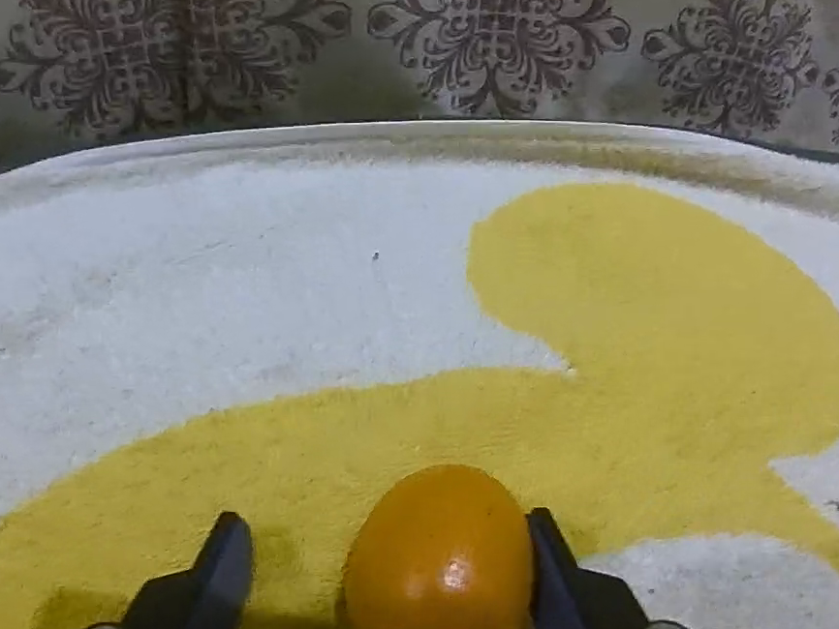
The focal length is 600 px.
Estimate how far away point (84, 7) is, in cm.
23.1
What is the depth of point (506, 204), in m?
0.221
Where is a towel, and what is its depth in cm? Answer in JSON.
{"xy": [796, 398], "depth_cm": 16.0}
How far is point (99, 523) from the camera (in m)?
0.122
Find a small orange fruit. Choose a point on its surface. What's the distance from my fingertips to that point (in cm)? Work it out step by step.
Where the fingertips would meet: at (383, 524), depth ≈ 13.1 cm
Small orange fruit: at (436, 581), depth ≈ 9.7 cm
Forward = object depth − fingertip depth = 9.7 − 13.1 = -3.4 cm
Right of the fingertips ≈ 0.9 cm
Down from the fingertips ≈ 0.1 cm
Total distance = √(forward² + right² + down²) = √((-3.4)² + 0.9² + 0.1²) = 3.5 cm
